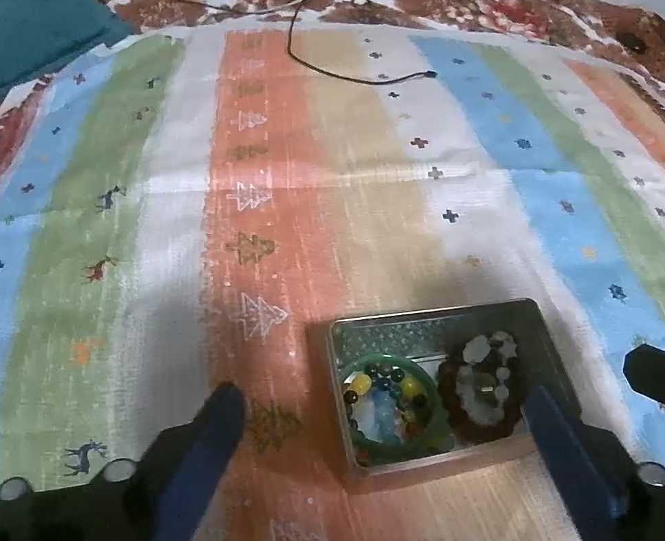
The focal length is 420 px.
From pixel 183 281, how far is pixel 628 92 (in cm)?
90.3

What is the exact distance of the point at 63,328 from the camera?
0.288m

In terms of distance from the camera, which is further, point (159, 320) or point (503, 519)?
point (159, 320)

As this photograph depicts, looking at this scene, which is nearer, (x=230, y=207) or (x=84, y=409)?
(x=84, y=409)

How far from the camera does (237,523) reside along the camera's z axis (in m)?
0.214

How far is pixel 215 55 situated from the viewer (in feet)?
1.834

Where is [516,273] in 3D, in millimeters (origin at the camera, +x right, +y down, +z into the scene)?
(164, 2, 351)

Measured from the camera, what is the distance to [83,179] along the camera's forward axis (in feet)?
1.279

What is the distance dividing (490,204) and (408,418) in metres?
0.240

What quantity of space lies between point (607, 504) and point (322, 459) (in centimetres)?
21.4

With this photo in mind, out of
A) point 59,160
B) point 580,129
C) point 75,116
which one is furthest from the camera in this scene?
point 580,129

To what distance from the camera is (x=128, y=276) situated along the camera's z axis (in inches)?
12.68

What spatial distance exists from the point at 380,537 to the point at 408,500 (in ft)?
0.100

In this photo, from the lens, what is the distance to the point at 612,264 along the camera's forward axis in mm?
366

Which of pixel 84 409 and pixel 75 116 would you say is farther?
pixel 75 116

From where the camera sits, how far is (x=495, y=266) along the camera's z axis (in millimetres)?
356

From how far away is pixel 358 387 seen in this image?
273mm

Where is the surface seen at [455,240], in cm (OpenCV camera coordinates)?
(11.2, -2.8, 37.1)

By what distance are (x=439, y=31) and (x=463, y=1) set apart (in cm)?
19.4

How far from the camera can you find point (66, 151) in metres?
0.422

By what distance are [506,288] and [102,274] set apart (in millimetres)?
348

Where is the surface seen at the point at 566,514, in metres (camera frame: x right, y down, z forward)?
(0.151, 0.164, 0.214)

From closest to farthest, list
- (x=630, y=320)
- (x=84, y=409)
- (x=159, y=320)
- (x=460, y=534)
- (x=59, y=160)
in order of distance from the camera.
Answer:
1. (x=460, y=534)
2. (x=84, y=409)
3. (x=159, y=320)
4. (x=630, y=320)
5. (x=59, y=160)
